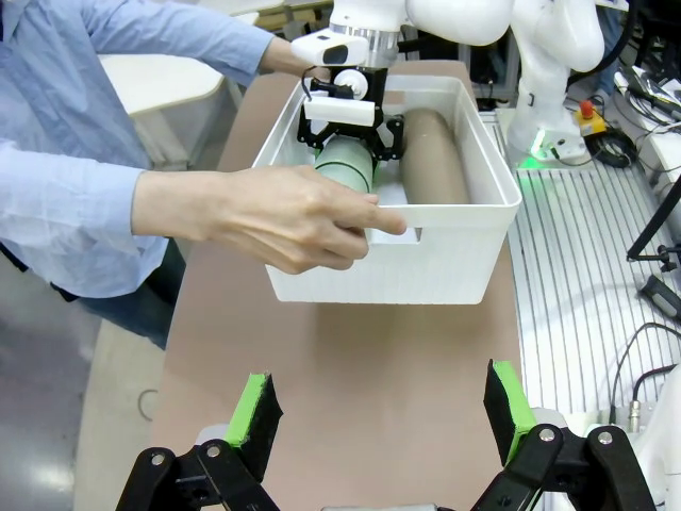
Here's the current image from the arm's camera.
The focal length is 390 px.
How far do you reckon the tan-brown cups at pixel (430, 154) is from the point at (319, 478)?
Around 0.468 meters.
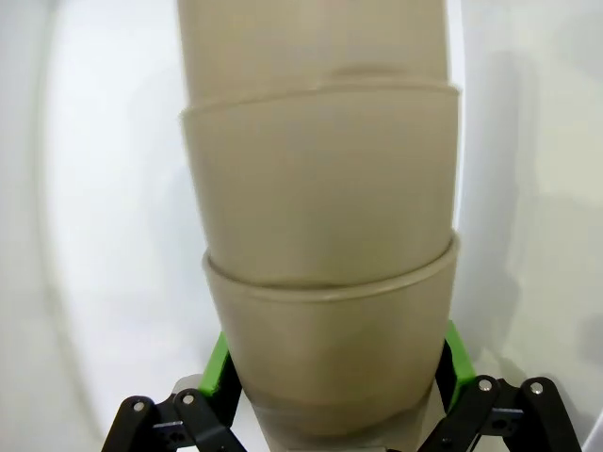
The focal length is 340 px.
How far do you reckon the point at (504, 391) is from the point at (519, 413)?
Around 0.010 meters.
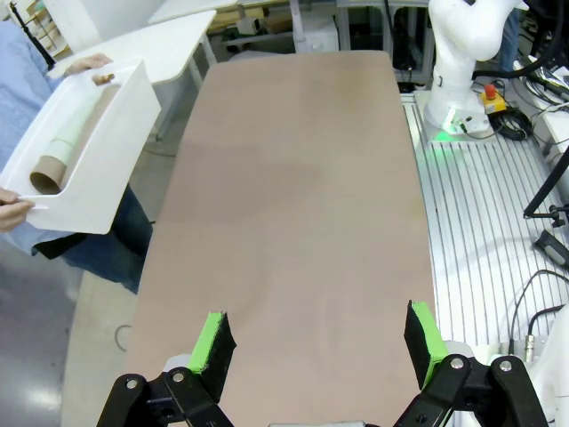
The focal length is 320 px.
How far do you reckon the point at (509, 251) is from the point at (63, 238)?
Around 1.153 meters.
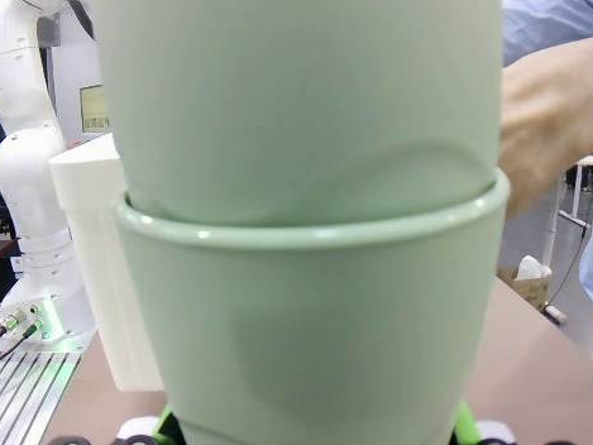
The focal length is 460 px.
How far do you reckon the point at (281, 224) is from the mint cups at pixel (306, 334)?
Around 0.017 meters.
